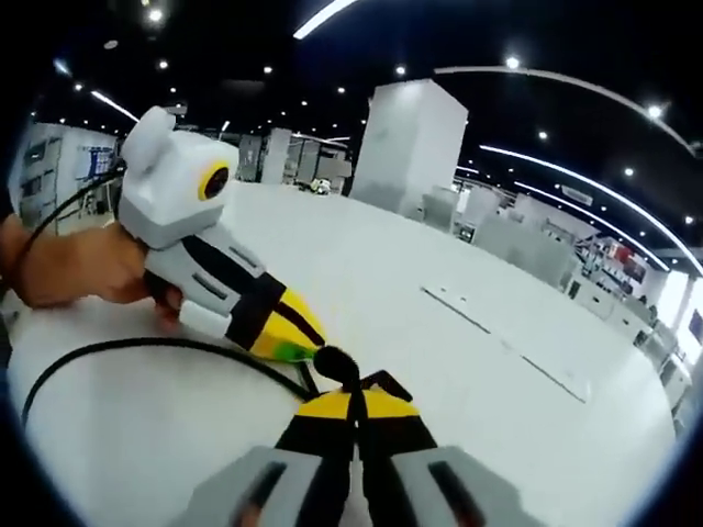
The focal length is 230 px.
Q1. How much distance separates the camera from the black Velcro strap at <335, 360>?
1) 7.7 centimetres 2) 4.5 centimetres 3) 22.7 centimetres 4) 13.2 centimetres
A1. 4)

Q2. How much farther from the viewer is pixel <314, 83> than pixel <483, 449>?
1) 612.2 centimetres 2) 297.8 centimetres
A2. 2)

Q3. Along the viewing direction, how far away is the white table at <441, 362>?
1) 18.7 centimetres 2) 36.1 centimetres 3) 69.6 centimetres
A3. 1)

Q4. How far does the camera sit from pixel <389, 165>?
1) 378.5 centimetres 2) 267.2 centimetres 3) 536.2 centimetres 4) 759.6 centimetres
A4. 2)

Q5. I'd like the distance from the camera to pixel <274, 180>.
1) 242.6 centimetres 2) 632.3 centimetres 3) 1020.7 centimetres 4) 391.7 centimetres
A5. 2)

